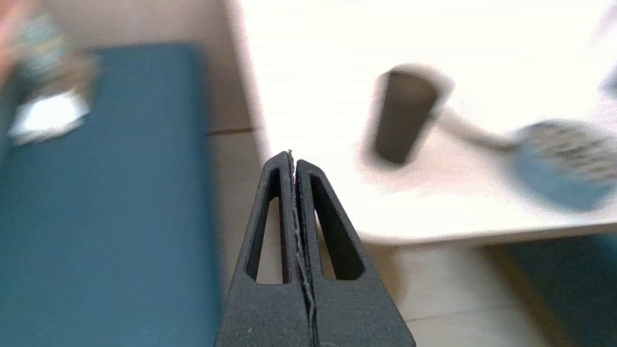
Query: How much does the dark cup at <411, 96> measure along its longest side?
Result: Roughly 11.1 cm.
